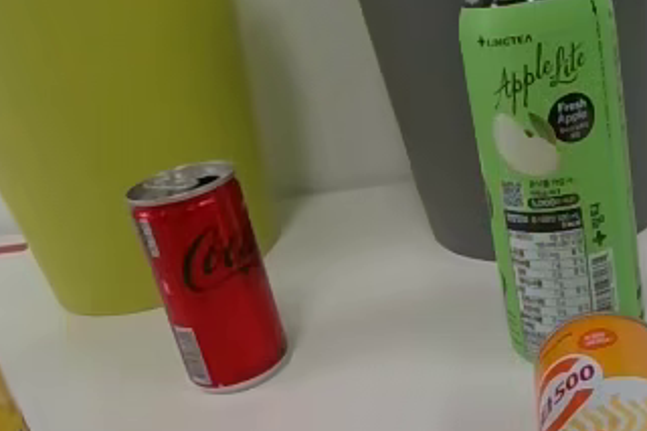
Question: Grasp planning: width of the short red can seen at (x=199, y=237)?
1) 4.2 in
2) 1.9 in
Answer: 2

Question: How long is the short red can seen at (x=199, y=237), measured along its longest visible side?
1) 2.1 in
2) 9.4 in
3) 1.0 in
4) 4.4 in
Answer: 4

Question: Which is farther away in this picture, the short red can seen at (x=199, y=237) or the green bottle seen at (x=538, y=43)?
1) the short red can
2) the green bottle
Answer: 1

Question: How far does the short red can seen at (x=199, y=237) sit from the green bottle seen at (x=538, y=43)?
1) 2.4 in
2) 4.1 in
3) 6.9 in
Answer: 3

